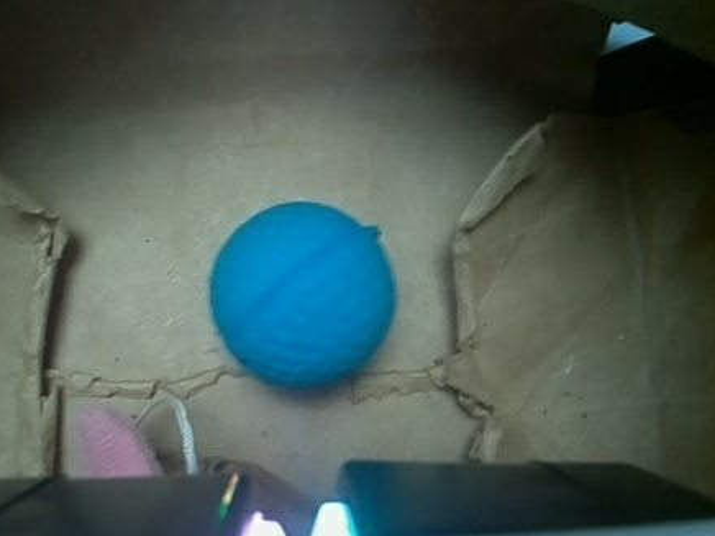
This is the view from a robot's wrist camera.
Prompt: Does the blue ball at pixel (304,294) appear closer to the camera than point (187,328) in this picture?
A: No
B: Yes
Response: B

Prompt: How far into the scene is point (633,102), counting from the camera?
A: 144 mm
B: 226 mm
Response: A

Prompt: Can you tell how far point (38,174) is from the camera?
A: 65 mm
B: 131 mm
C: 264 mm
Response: B

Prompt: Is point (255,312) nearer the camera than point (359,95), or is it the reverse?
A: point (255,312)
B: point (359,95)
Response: A

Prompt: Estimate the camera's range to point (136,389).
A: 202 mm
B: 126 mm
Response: B

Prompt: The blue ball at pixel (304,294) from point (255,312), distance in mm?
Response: 11 mm

